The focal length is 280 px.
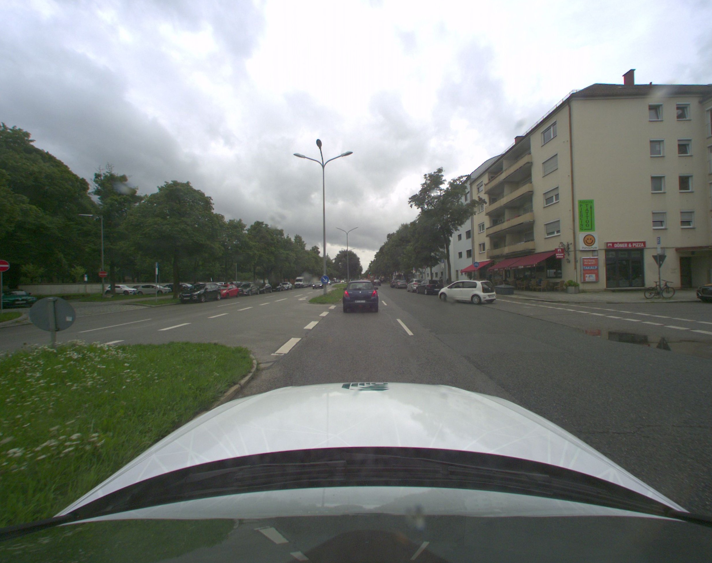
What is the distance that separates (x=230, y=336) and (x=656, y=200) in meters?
30.2

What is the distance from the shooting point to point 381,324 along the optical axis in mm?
9488

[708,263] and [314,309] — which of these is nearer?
[314,309]

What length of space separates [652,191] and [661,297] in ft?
33.9

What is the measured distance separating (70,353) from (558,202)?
29.2m

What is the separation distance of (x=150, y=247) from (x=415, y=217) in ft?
84.9

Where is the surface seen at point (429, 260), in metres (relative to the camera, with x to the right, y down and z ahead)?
(8.90, -2.53, 33.95)

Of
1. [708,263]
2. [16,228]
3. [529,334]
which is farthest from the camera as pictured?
[708,263]

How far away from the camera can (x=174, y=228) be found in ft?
77.3

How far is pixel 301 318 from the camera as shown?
10.9 meters

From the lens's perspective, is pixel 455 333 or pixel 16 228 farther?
pixel 16 228

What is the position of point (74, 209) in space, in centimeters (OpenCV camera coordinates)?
(-3287, -832, 3329)

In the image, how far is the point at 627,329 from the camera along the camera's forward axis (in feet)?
26.9

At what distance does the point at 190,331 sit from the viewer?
29.3 feet

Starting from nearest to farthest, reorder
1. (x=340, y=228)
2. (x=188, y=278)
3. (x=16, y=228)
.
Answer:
1. (x=16, y=228)
2. (x=340, y=228)
3. (x=188, y=278)

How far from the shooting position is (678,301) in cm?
1476

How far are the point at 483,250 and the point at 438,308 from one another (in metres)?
27.4

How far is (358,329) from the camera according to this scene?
8640 mm

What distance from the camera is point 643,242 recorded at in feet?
67.9

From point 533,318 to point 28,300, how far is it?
110 ft

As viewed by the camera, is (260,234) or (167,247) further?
(260,234)

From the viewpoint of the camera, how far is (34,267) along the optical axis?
38.9 meters

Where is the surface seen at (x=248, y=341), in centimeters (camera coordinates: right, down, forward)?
(-265, 145, 700)
